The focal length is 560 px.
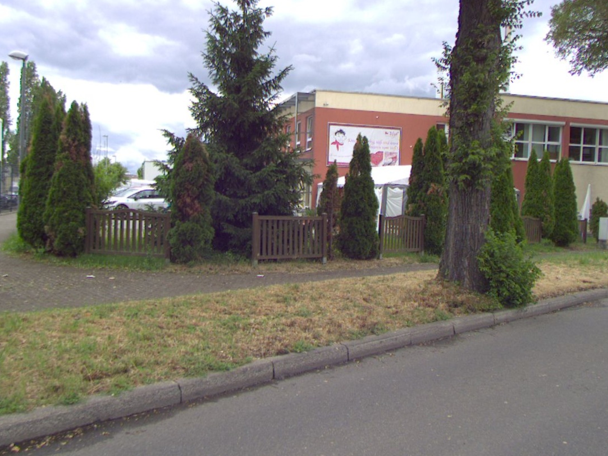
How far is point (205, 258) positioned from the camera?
12116 millimetres

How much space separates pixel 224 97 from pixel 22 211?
519 cm

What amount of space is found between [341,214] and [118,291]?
6.78 meters

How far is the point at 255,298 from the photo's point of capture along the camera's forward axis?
7.44 m

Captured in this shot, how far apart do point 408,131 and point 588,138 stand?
37.6ft

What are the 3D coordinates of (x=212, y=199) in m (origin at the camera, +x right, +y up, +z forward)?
(-2.00, 0.60, 11.97)

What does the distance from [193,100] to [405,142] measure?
1822 cm

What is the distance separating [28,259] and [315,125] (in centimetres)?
1952

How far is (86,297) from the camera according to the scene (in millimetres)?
7765

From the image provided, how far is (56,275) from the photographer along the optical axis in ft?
31.5

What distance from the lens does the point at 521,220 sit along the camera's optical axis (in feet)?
62.9

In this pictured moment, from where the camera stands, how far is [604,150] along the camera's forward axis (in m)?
31.6

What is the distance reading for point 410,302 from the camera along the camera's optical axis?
7.79 meters

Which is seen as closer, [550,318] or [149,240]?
[550,318]

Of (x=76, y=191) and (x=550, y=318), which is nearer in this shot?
(x=550, y=318)

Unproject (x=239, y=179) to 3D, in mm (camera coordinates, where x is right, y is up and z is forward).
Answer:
(-1538, 1090, 13072)

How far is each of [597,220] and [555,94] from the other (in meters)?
7.95

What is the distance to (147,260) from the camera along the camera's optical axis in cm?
1093

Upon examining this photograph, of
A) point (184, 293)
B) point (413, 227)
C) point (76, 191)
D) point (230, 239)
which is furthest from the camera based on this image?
point (413, 227)

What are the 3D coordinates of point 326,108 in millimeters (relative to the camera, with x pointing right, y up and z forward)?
(1110, 5976, 29075)

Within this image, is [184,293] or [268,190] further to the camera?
[268,190]

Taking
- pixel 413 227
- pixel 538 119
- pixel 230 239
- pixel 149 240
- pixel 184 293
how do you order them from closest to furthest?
pixel 184 293
pixel 230 239
pixel 149 240
pixel 413 227
pixel 538 119

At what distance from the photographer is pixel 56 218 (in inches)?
447
